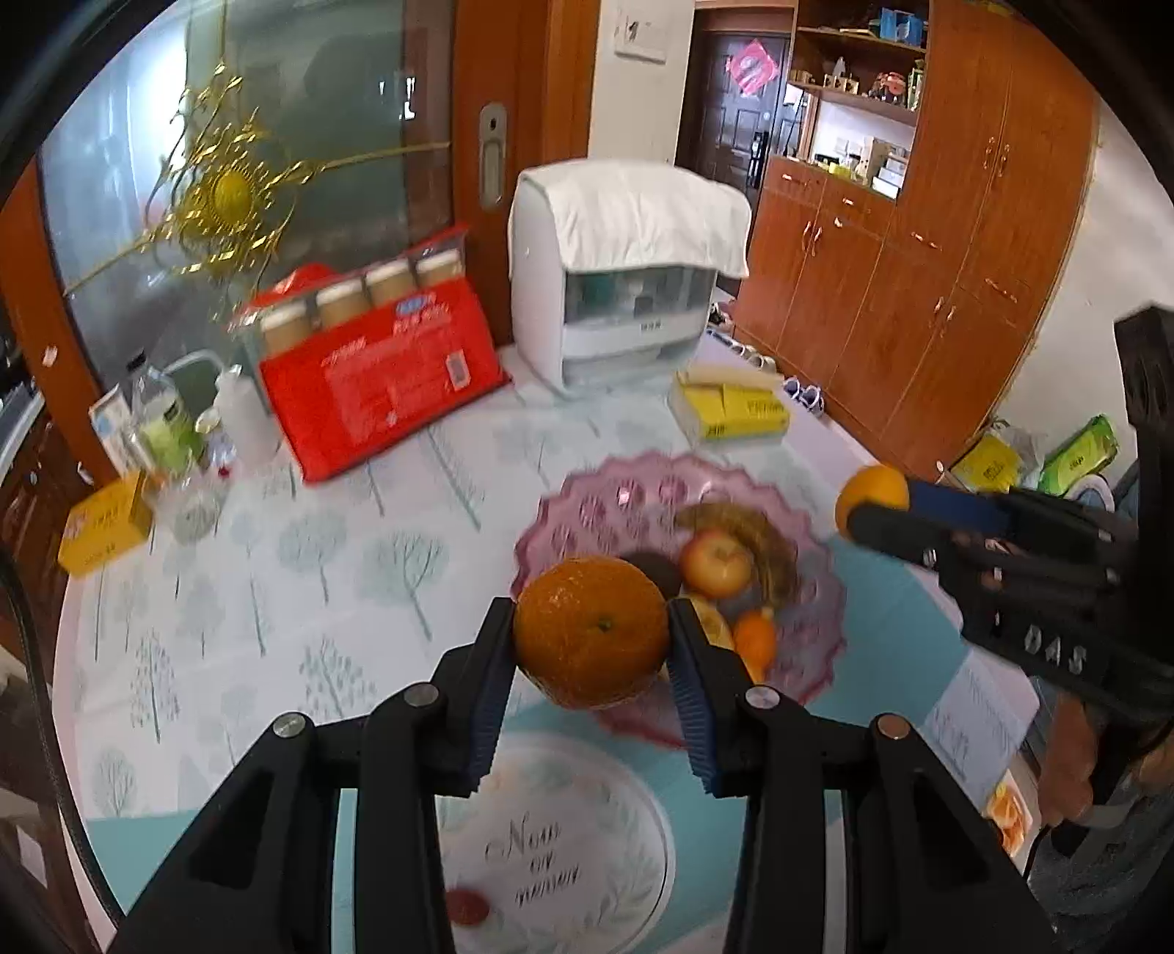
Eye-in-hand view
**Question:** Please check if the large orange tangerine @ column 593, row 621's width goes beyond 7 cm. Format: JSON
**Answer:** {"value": false}

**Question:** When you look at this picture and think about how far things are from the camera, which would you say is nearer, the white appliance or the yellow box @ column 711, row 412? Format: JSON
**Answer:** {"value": "white appliance"}

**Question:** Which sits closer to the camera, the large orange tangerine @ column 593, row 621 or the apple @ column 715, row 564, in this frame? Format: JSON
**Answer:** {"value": "large orange tangerine"}

